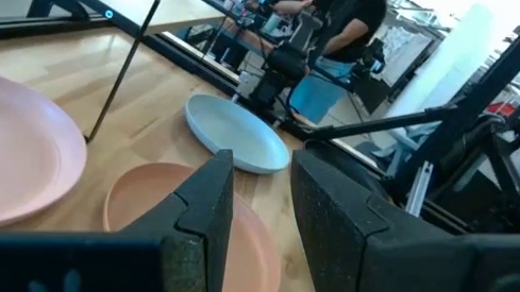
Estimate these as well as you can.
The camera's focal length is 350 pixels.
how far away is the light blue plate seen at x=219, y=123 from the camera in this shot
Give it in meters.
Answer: 0.617
